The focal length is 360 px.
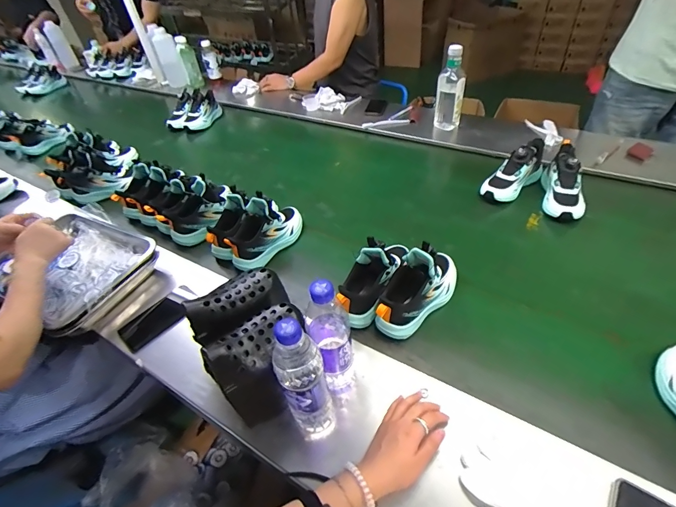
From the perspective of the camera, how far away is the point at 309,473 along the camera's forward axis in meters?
0.52

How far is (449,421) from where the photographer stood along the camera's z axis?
21.51 inches

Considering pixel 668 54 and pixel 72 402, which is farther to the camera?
pixel 668 54

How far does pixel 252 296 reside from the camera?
0.56 m

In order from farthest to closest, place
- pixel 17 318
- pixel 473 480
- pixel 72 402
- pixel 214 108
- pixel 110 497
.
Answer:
pixel 214 108
pixel 110 497
pixel 72 402
pixel 17 318
pixel 473 480

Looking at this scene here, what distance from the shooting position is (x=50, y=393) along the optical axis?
0.71m

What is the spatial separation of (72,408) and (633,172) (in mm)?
1525

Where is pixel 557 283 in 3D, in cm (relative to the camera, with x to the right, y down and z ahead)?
(46.9, 6.4, 76.6)

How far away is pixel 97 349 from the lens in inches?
31.25

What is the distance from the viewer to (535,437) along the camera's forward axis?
533mm

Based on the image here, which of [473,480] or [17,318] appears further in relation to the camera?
[17,318]

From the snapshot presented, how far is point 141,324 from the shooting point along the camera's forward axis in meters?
0.79

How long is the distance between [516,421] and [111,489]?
920 mm

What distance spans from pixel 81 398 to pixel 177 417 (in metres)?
0.67

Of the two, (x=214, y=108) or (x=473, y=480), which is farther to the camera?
(x=214, y=108)

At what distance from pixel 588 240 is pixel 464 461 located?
0.66 m

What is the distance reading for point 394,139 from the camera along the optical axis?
1317mm

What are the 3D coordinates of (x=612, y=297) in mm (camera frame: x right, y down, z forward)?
(557, 89, 729)

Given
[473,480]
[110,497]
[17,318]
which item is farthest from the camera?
[110,497]

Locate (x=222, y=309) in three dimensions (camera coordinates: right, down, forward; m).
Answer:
(-0.175, 0.086, 0.546)

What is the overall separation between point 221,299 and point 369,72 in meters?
1.47

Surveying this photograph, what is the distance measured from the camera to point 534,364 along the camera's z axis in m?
0.60

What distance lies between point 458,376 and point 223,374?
387 mm
